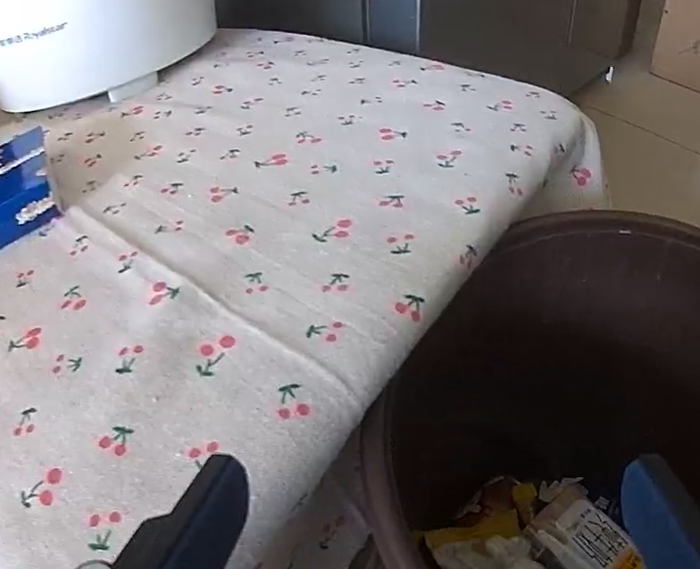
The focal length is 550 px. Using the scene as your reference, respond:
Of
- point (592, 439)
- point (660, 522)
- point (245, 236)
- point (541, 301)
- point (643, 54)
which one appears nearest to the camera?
point (660, 522)

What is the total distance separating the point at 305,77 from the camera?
373 millimetres

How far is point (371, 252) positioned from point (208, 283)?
0.218 feet

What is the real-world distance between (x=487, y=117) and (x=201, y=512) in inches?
10.90

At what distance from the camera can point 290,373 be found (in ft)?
0.582

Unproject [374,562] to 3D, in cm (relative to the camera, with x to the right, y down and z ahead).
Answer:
(1.0, 15.4, 27.9)

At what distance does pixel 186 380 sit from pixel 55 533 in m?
0.070

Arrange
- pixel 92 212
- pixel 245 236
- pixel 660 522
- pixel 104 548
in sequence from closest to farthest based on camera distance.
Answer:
1. pixel 660 522
2. pixel 104 548
3. pixel 245 236
4. pixel 92 212

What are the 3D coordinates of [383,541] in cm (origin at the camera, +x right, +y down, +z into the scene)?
(0.9, 8.4, 16.6)

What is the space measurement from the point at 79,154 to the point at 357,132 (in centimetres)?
18.6

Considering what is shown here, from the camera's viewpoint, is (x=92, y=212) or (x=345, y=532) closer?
(x=345, y=532)

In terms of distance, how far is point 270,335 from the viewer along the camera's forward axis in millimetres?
191

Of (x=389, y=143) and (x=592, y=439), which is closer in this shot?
(x=389, y=143)

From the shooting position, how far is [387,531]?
0.548ft

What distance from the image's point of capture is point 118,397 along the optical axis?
0.175 meters

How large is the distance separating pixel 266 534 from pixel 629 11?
1.232 meters

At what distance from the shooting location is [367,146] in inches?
11.28

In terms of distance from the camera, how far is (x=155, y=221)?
10.02 inches

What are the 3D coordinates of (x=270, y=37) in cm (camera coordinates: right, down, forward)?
(-7.7, -21.9, 45.4)

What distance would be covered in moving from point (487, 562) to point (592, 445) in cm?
13.3

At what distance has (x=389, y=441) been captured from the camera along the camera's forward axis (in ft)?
0.627

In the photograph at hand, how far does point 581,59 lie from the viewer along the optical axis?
85.6 centimetres

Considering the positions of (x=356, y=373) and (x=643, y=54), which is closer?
(x=356, y=373)
